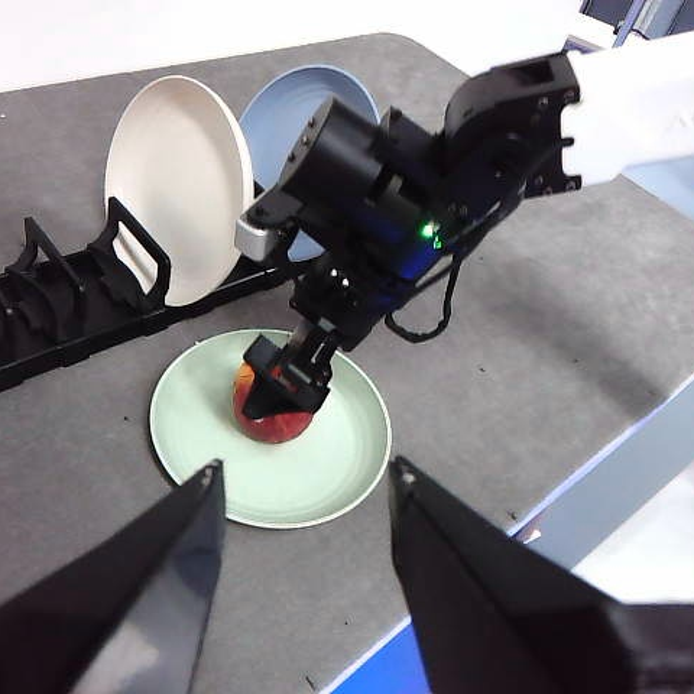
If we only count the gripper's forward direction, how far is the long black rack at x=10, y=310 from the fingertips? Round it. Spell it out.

Fourteen inches.

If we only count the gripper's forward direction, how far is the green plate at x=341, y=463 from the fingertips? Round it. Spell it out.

Fourteen inches.

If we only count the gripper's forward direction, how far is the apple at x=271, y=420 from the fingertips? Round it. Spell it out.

Thirteen inches.

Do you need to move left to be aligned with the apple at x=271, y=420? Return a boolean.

True

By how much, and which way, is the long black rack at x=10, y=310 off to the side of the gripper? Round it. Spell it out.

Left: nine inches.

